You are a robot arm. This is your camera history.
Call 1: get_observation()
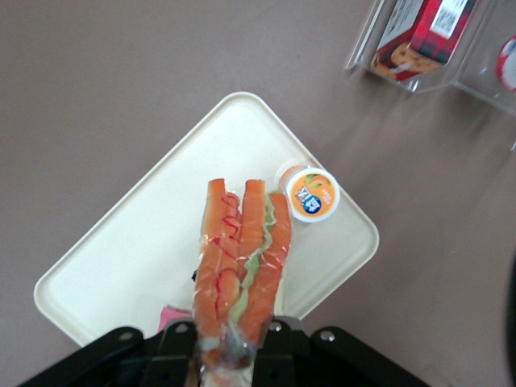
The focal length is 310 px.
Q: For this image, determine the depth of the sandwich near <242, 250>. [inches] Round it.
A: Around 6 inches.
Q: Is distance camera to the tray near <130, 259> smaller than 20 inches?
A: Yes.
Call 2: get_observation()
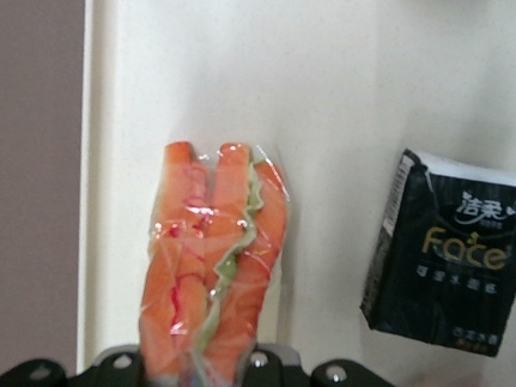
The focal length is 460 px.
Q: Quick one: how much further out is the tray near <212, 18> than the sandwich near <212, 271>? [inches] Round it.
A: Around 2 inches.
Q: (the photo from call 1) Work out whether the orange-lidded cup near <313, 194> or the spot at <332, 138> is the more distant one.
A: The spot at <332, 138>.
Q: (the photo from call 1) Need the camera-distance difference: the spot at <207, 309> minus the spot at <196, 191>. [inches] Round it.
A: Around -10 inches.
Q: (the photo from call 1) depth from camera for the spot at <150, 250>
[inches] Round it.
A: Around 15 inches.
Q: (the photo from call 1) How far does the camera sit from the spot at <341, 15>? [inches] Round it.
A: Around 14 inches.
